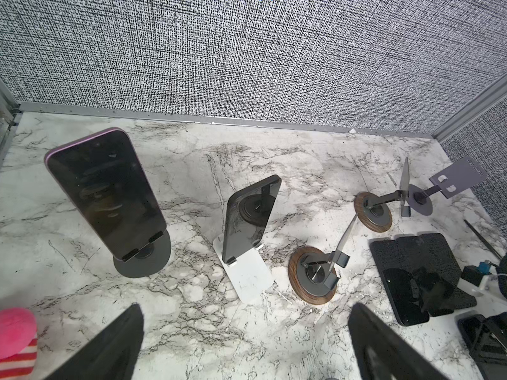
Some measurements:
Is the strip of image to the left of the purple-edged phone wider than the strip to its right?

no

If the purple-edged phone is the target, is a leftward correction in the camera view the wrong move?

no

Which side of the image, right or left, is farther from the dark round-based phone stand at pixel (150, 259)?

right

